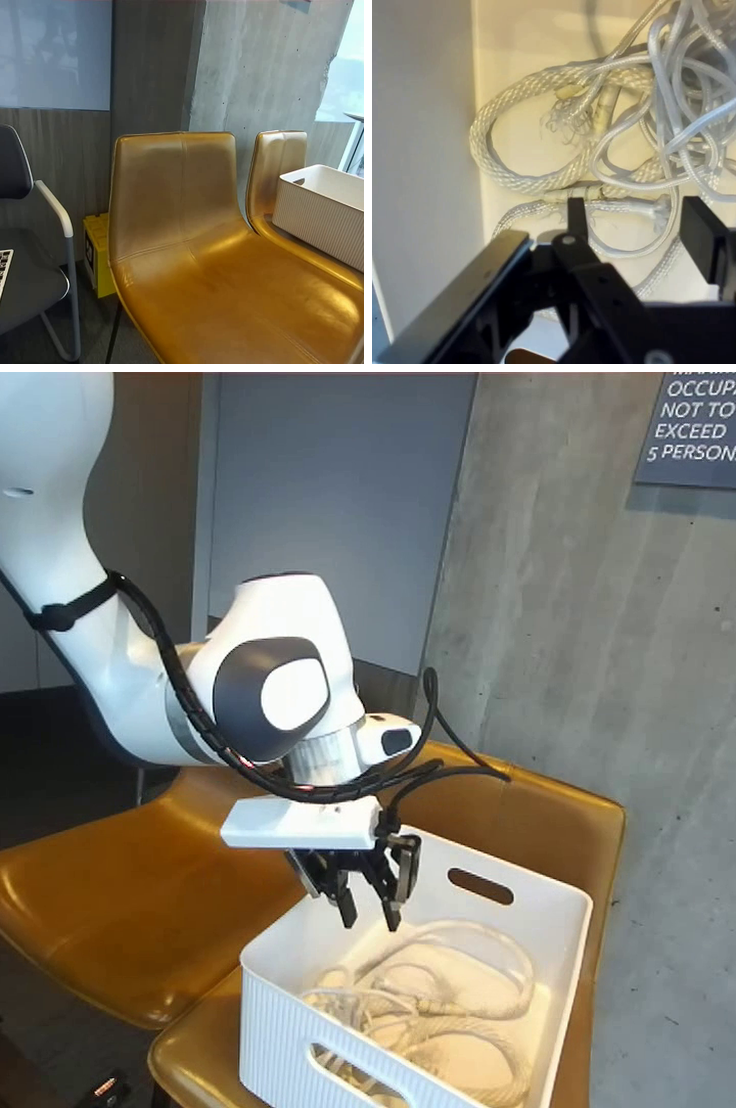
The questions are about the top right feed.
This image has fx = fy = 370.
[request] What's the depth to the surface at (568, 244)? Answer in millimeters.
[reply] 127 millimeters
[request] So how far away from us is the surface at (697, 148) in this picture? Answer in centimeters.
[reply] 29.9 centimeters
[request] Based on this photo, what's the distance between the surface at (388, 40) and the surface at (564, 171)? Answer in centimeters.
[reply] 18.9 centimeters
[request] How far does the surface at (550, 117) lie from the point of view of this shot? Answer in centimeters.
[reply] 35.7 centimeters
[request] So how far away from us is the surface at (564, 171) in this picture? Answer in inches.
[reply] 14.8 inches
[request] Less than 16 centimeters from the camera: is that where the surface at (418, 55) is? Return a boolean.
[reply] false
